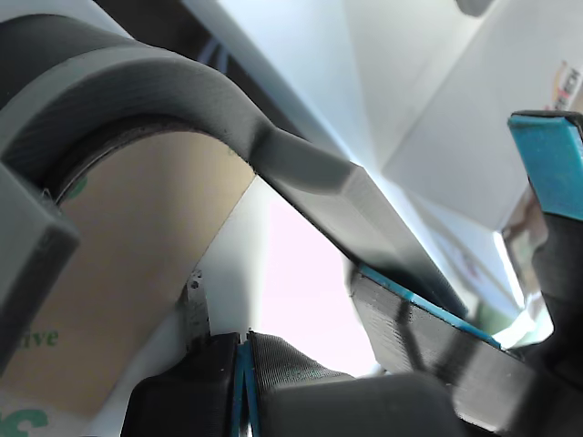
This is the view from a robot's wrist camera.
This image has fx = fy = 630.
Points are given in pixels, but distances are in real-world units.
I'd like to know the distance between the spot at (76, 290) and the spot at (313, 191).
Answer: 4.5 cm.
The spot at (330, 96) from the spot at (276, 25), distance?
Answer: 5.1 cm.
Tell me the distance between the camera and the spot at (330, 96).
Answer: 27.9 cm.
